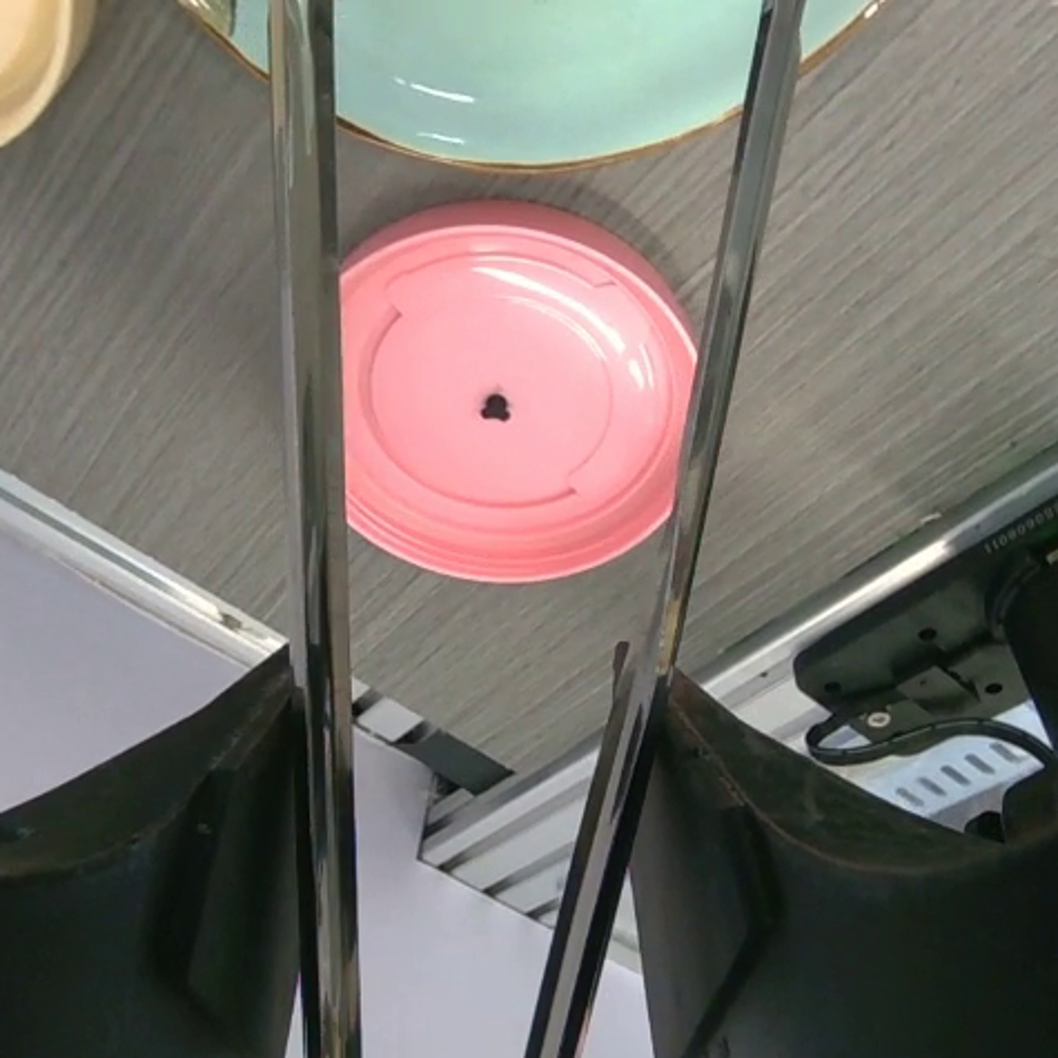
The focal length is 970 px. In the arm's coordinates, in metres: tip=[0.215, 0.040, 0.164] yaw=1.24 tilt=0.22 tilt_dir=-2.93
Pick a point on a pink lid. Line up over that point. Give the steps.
Pink lid: at (517, 339)
Spot straight below the gripper: (539, 271)
Error right in the image ≈ -0.006 m
Error up in the image ≈ -0.022 m
Image right, in the arm's axes = (cos(yaw), sin(yaw)) = (cos(1.24), sin(1.24)) = (0.325, 0.946)
Image up, in the arm's axes = (-sin(yaw), cos(yaw)) = (-0.946, 0.325)
Move = error right × image right + error up × image up = -0.006 × (0.325, 0.946) + (-0.022) × (-0.946, 0.325) = (0.019, -0.013) m
Target = tip + move = (0.215, 0.040) + (0.019, -0.013) = (0.234, 0.027) m
Length of the move = √(0.019² + (-0.013)²) = 0.023 m
Lined up already (within 0.02 m)? 0.023 ≥ 0.02, so no
